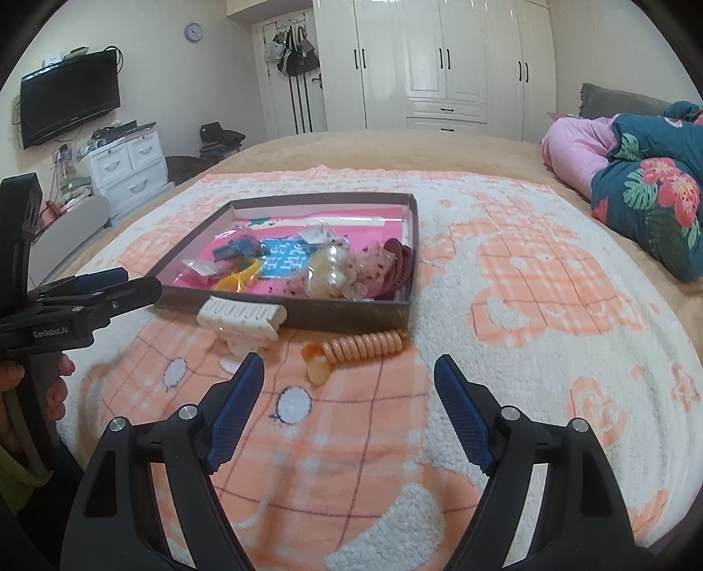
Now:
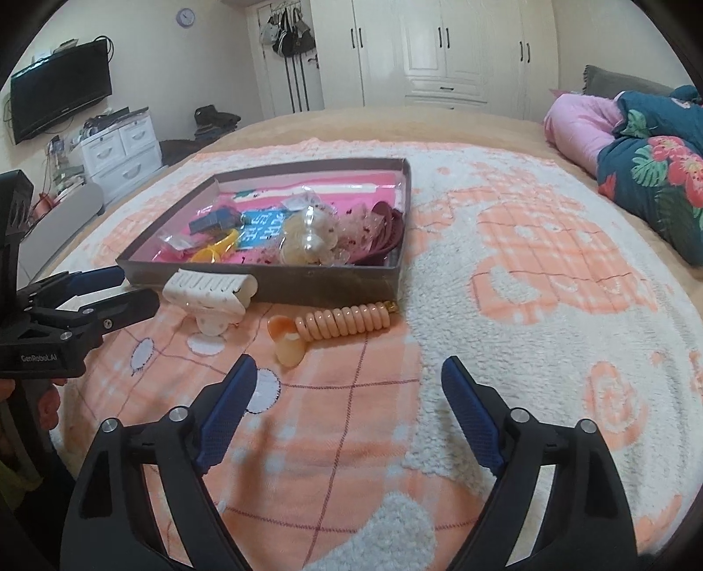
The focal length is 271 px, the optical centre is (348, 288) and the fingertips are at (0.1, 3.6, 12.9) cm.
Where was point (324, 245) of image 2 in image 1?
[345, 281]
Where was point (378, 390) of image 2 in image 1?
[394, 403]
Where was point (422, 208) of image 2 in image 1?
[426, 242]
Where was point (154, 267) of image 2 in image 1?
[181, 291]
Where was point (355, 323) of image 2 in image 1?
[374, 348]
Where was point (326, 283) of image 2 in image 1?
[349, 314]
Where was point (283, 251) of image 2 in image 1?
[310, 286]
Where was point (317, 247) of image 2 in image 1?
[341, 283]
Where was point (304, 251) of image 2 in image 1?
[330, 287]
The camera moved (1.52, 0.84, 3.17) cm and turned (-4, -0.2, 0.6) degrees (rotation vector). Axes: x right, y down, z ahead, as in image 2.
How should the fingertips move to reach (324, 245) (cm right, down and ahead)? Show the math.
Same point in image 1: (345, 281)
Lens distortion: small
Without the rotation = (345, 281) rotated by (4, 0.2, -0.6) degrees = (346, 262)
Parallax in x = 346 − 324 = 22 px
Pixels from centre = 346 − 348 = -2 px
Depth = (focal length × move right − pixels from centre × move ahead) ÷ parallax = (271 × 1.52 − (-2) × 3.17) ÷ 22 = (411.92 − (-6.34)) ÷ 22 = 418.26 ÷ 22 = 19.0 cm
Right of the camera = (x − centre x) × depth ÷ focal length = (324 − 348) × 19.0 ÷ 271 = -1.7 cm
Down from the camera = (y − centre y) × depth ÷ focal length = (245 − 288) × 19.0 ÷ 271 = -3.0 cm
From the fingertips = (right, down, depth) − fingertips = (-1.7, -3.0, 19.0) − (0.1, 3.6, 12.9) = (-1.8, -6.6, 6.1) cm
Would closing now pinch that exact spot? no
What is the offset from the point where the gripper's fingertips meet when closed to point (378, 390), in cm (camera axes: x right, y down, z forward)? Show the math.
Same point in image 1: (394, 403)
Lens distortion: too large to triangulate
Estimated depth ≈ 13.6 cm
Right of the camera ≈ 1.6 cm
Down from the camera ≈ 5.4 cm
From the fingertips = (right, down, depth) − fingertips = (1.6, 5.4, 13.6) − (0.1, 3.6, 12.9) = (1.5, 1.8, 0.7) cm
Would closing now pinch that exact spot? no
